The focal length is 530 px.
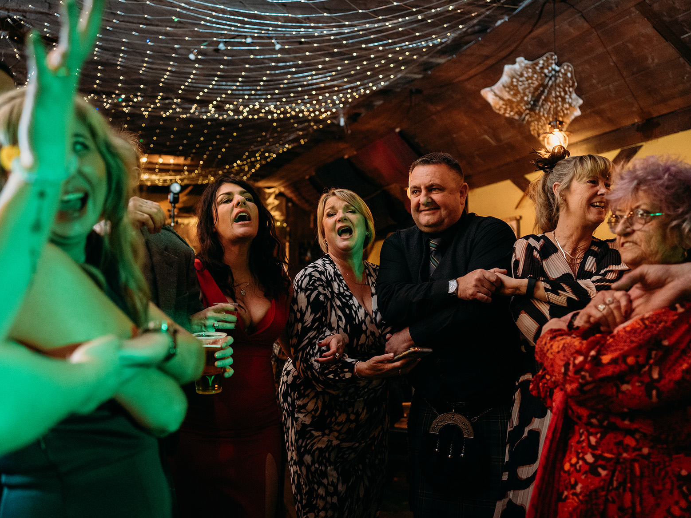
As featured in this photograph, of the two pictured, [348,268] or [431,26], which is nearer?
[348,268]

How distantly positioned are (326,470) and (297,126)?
502cm

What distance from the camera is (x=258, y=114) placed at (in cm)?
559

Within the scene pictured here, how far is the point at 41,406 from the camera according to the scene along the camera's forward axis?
25.9 inches

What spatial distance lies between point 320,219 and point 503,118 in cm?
360

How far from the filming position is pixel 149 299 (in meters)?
0.93

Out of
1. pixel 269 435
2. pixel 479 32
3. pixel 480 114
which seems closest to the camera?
pixel 269 435

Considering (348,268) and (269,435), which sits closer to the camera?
(269,435)

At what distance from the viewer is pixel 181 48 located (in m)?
4.05

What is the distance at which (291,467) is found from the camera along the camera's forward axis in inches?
93.6

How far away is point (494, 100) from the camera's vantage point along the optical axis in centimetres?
460

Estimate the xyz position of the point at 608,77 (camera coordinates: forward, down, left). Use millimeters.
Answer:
(4394, -1497, -2163)

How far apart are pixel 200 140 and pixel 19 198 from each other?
682 cm

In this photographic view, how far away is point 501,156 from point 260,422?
16.2 ft

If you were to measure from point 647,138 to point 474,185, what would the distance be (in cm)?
244

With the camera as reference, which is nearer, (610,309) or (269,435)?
(610,309)

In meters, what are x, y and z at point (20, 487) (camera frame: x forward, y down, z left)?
(0.79, 0.34, 0.48)

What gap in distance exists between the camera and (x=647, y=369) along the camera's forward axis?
1240 mm

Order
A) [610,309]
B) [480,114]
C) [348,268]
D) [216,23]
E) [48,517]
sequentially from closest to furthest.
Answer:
[48,517], [610,309], [348,268], [216,23], [480,114]

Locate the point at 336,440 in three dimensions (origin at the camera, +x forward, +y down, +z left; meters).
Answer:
(2.26, 0.77, 0.04)

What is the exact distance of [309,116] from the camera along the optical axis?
6070 millimetres

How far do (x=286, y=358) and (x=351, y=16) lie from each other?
2449mm

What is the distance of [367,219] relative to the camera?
269 centimetres
